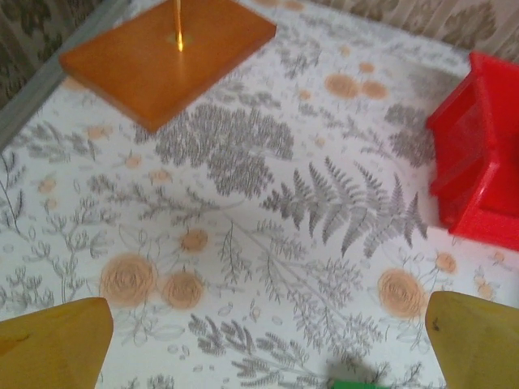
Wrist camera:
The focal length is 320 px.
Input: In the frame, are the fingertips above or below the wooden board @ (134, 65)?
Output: below
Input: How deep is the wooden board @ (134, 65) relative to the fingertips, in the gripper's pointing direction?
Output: 27.0 cm
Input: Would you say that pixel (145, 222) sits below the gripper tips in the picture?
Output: no
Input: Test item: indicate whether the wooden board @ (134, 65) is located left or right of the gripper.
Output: left
